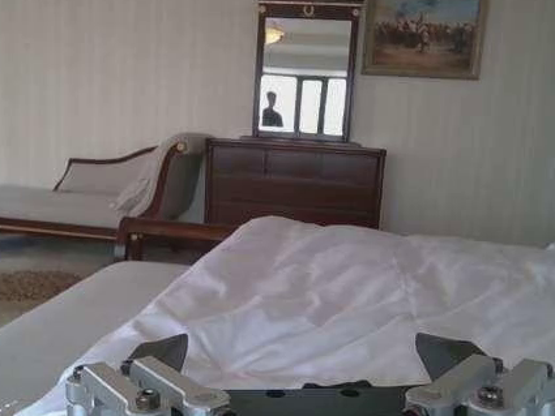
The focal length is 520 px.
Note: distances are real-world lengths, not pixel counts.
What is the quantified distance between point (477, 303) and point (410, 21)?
2.948m

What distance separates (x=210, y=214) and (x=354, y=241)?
1991 mm

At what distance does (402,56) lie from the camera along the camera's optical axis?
360.2cm

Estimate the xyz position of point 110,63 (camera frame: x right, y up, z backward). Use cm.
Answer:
(-124.4, 107.7, -385.5)

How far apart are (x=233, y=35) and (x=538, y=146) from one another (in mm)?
2285

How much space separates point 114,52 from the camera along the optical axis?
12.603 ft

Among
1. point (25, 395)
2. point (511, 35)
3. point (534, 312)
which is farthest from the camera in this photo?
point (511, 35)

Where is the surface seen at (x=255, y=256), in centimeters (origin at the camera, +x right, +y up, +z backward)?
(-5.7, -12.4, -131.2)

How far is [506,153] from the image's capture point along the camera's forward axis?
3.615 metres

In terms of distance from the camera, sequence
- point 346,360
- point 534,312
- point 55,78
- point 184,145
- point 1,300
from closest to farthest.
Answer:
point 346,360 → point 534,312 → point 1,300 → point 184,145 → point 55,78

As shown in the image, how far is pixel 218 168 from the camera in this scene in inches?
132.93

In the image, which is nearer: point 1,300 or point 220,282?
point 220,282

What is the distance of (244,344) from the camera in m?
0.792

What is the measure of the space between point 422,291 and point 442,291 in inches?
2.65

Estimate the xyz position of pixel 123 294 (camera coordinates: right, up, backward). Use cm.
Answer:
(-45.2, -25.4, -149.9)

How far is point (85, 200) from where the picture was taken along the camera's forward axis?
139.05 inches

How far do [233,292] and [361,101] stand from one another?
2.921 m

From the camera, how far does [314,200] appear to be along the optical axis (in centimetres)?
332.7

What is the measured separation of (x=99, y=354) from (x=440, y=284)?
0.800 meters

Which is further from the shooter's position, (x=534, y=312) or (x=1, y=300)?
(x=1, y=300)

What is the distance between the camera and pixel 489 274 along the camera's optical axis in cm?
128.6

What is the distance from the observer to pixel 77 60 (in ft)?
12.729

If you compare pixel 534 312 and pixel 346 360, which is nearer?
pixel 346 360
